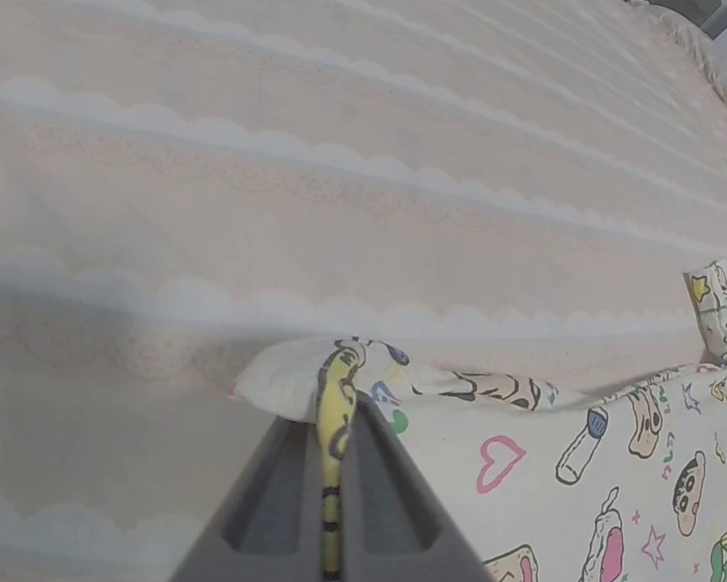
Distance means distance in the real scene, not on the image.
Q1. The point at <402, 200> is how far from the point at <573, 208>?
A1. That's roughly 14.9 cm.

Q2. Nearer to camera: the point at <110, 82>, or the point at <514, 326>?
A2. Closer: the point at <110, 82>

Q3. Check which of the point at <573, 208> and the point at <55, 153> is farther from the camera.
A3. The point at <573, 208> sits farther back.

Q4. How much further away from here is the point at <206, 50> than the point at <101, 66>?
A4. Estimated 3.1 cm.

